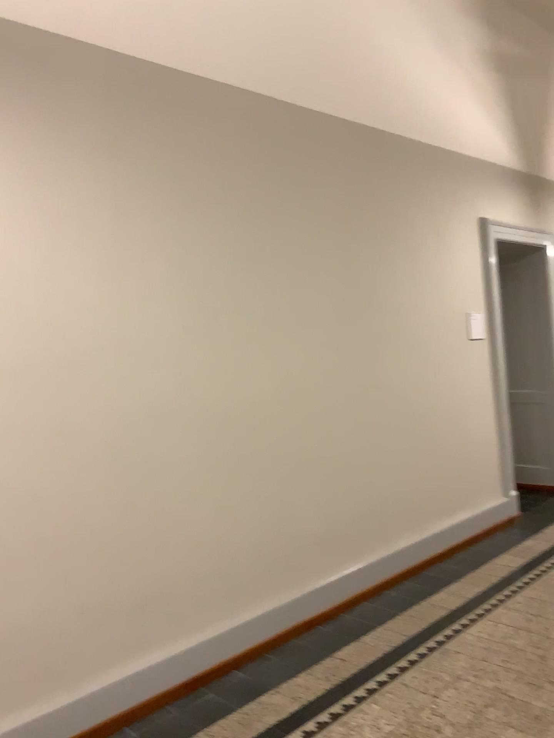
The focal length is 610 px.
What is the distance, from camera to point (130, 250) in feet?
9.34

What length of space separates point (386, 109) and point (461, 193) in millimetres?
1055

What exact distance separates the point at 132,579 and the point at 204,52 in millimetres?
2661

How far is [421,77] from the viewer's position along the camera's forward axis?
15.1 ft

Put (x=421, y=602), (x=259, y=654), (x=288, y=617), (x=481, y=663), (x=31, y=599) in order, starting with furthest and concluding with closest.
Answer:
(x=421, y=602) → (x=288, y=617) → (x=259, y=654) → (x=481, y=663) → (x=31, y=599)

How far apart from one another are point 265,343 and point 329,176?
48.0 inches

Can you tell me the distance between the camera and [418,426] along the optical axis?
14.3 feet

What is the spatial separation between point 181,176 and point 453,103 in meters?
2.80

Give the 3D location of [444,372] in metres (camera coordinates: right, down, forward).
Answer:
(1.28, 0.08, 4.64)

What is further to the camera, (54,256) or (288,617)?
(288,617)

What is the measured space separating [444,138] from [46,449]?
3.82 meters

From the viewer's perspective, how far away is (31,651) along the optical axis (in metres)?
2.44

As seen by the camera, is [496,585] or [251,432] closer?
[251,432]

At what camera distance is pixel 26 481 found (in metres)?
2.46

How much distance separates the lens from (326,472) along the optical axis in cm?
369

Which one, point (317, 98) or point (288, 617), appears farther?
point (317, 98)

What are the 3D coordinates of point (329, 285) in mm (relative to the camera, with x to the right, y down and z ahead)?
(330, -468, 3793)

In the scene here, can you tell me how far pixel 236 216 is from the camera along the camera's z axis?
3.31 meters

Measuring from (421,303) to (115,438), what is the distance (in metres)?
2.60

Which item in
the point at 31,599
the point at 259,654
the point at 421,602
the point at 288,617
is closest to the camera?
the point at 31,599

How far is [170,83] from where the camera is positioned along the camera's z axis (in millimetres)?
3053

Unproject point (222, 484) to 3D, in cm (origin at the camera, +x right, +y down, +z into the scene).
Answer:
(-28, 64, 316)

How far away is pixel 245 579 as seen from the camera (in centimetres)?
322
